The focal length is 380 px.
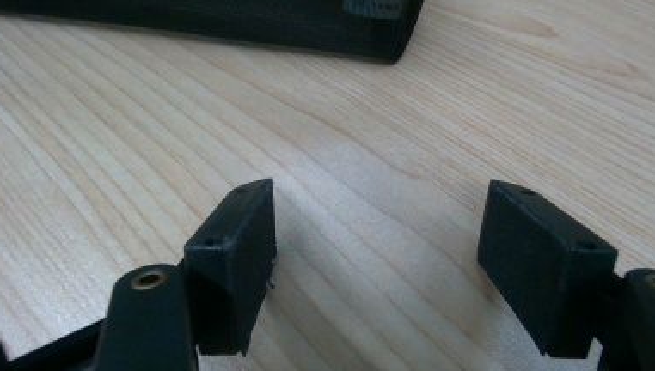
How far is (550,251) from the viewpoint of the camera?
0.07 metres

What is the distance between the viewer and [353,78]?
142 millimetres

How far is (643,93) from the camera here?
132mm

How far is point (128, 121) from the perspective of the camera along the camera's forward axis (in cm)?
13.5

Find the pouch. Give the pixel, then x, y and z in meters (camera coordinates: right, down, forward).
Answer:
(238, 12), at (-0.033, -0.064, 0.141)

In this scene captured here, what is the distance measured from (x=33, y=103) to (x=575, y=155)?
192mm

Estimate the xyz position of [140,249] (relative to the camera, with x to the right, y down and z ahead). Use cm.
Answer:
(-5.4, 1.9, 10.9)

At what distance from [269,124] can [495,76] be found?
8.7 cm

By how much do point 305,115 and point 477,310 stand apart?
8.3 cm

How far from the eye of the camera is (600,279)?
6.1 centimetres

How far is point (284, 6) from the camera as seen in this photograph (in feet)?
0.44

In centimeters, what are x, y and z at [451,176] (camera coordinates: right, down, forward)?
(4.0, -0.3, 11.8)

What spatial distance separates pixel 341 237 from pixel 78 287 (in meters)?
0.07

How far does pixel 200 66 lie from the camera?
14.8 cm

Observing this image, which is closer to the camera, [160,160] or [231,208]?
[231,208]

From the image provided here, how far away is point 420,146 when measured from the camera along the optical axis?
0.407ft

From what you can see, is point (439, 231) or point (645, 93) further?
point (645, 93)

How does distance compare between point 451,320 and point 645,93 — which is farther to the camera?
point 645,93
